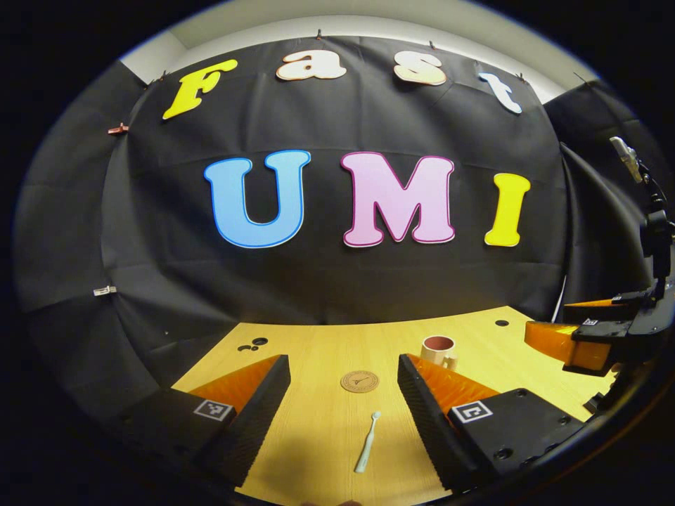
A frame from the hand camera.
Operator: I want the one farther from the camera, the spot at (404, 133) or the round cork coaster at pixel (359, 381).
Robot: spot at (404, 133)
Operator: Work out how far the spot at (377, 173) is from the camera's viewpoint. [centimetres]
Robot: 61.0
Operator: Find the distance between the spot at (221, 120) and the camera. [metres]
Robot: 0.550
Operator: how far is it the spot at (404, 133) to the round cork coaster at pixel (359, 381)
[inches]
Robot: 30.6
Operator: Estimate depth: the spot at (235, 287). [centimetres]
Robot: 68.1
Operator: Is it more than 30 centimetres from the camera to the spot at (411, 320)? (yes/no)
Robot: yes
